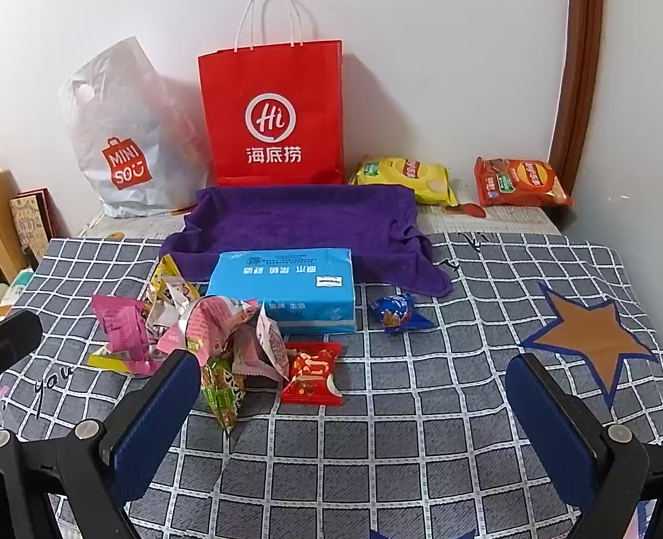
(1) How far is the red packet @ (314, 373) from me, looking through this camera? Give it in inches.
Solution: about 12.6 inches
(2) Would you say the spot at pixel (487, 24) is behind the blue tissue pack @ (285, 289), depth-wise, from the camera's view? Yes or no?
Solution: yes
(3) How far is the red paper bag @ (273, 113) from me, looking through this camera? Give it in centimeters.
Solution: about 53.3 centimeters
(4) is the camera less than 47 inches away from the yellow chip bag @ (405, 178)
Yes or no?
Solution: yes
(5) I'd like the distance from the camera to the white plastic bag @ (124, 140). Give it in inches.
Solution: about 20.1 inches
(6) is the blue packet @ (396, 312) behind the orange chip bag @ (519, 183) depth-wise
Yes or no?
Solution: no
